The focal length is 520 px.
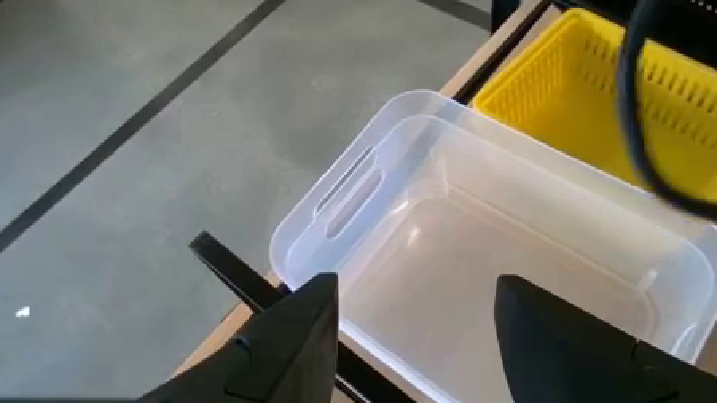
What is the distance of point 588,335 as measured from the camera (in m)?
0.075

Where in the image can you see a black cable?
[631, 93]

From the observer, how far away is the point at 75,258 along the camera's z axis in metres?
1.561

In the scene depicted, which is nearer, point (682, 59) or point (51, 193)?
point (682, 59)

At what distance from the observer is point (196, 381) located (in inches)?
2.46

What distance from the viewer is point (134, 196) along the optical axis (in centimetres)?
163.9

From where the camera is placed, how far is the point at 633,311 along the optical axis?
1.048 ft

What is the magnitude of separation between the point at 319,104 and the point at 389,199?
4.428ft

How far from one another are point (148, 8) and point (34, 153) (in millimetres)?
737

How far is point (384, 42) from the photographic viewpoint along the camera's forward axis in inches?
69.46

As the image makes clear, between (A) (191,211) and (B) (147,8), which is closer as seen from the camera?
(A) (191,211)

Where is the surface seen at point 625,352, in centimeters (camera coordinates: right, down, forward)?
(3.7, 2.1, 6.9)

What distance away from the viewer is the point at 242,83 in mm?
1801

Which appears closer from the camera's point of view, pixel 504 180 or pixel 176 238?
pixel 504 180

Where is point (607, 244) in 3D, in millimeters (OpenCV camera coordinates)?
(152, 26, 307)

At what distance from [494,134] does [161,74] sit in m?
1.838

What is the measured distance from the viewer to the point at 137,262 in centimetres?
151.0

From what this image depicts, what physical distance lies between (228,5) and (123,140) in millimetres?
684
